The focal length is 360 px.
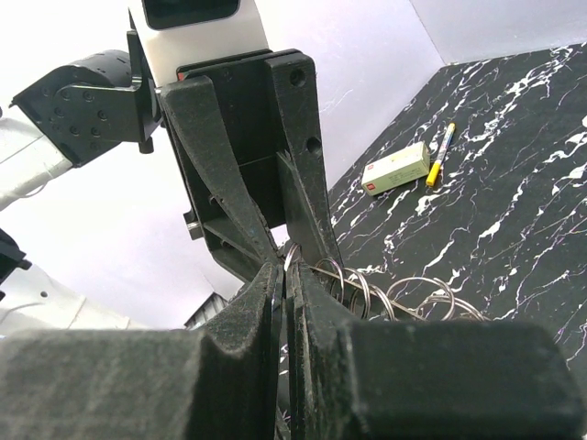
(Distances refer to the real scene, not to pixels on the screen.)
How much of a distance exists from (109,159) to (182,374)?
0.699 metres

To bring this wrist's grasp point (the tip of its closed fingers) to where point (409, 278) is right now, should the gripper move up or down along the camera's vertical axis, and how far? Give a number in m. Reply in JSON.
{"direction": "down", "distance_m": 0.054}

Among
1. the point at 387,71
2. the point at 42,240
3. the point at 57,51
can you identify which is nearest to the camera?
the point at 57,51

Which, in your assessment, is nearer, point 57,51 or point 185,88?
point 185,88

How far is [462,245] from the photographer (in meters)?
0.446

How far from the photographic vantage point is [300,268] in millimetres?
137

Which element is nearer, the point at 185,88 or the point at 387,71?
the point at 185,88

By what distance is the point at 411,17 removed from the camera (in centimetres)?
76.7

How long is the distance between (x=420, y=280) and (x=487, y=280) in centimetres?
8.0

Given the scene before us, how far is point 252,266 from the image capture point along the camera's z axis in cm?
19.2

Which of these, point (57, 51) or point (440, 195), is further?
point (57, 51)

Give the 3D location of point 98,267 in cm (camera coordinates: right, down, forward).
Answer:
(-37.5, 8.4, 68.8)

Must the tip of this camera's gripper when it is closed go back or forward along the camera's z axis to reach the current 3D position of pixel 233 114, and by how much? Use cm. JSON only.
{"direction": "forward", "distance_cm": 2.2}

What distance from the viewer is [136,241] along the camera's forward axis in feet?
2.295

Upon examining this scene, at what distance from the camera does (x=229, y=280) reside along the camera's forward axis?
79.2 centimetres

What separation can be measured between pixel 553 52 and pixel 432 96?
0.213 m

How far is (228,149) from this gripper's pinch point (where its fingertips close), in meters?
0.056

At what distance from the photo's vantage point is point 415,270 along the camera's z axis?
0.469 meters

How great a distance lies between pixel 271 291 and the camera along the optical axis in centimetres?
11.3

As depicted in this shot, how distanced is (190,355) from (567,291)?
0.401 m

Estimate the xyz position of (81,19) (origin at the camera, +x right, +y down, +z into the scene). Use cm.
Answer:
(-33.9, -32.5, 56.8)

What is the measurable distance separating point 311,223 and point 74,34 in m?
0.618

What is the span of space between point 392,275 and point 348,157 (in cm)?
37.8

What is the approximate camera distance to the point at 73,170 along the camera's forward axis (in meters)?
0.626

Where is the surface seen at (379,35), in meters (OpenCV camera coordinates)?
(0.179, -0.395, 0.752)

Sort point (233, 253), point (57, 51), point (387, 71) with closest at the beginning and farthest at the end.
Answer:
1. point (233, 253)
2. point (57, 51)
3. point (387, 71)

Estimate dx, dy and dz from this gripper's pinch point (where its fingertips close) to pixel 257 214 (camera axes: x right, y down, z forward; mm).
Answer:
(-9, -21, 16)
